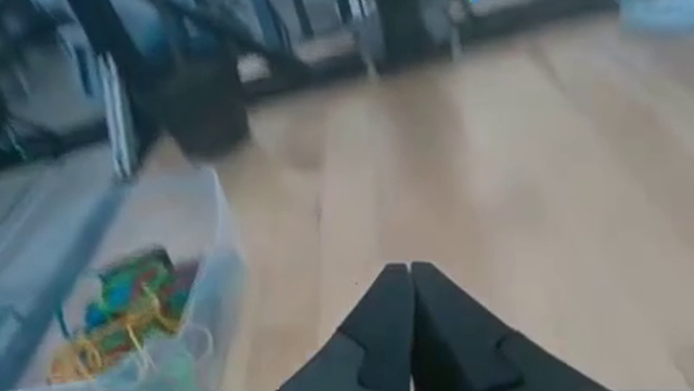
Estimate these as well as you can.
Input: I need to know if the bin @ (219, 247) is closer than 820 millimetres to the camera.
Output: yes
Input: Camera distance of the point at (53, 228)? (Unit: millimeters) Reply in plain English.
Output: The z-distance from the camera to the point at (53, 228) is 578 millimetres.
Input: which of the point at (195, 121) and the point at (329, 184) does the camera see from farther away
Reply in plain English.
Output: Given the point at (195, 121) and the point at (329, 184), the farther one from the lens is the point at (195, 121).
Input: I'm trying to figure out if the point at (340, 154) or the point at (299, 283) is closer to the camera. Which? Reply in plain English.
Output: From the camera's viewpoint, the closer of the point at (340, 154) and the point at (299, 283) is the point at (299, 283).
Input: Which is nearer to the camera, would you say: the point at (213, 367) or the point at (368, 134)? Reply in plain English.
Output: Of the point at (213, 367) and the point at (368, 134), the one in front from the camera's view is the point at (213, 367).
